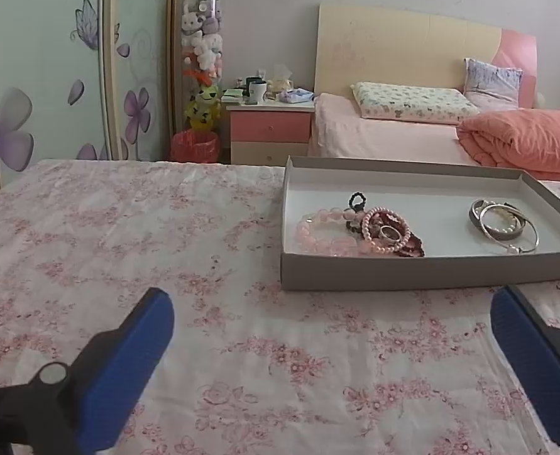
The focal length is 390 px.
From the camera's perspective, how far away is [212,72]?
2052 mm

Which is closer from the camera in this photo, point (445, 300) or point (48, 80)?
point (445, 300)

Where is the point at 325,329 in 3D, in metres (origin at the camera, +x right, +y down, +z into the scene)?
(0.031, 0.074, 0.270)

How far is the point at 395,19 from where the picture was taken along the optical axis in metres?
1.970

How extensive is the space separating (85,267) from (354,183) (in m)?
0.323

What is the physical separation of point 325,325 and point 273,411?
8.4 cm

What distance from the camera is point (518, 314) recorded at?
0.090 metres

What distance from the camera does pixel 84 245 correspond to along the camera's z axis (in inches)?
13.72

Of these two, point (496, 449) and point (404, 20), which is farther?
point (404, 20)

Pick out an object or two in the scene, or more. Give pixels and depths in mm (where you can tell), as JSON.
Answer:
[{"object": "pearl bracelet", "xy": [502, 222]}, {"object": "orange quilt", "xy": [549, 146], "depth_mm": 1094}, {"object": "pink nightstand", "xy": [269, 127], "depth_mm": 2036}, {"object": "shallow grey tray", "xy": [436, 269], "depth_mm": 290}]

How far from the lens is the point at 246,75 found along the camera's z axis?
2244 millimetres

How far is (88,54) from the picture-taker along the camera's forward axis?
1.245m

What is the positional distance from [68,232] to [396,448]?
35.8 cm

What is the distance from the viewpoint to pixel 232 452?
186 millimetres

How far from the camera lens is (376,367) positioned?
238 mm

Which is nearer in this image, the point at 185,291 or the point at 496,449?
the point at 496,449

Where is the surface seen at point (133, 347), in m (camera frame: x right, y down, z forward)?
(-0.038, 0.031, 0.091)

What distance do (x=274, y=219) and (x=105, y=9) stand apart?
1391mm
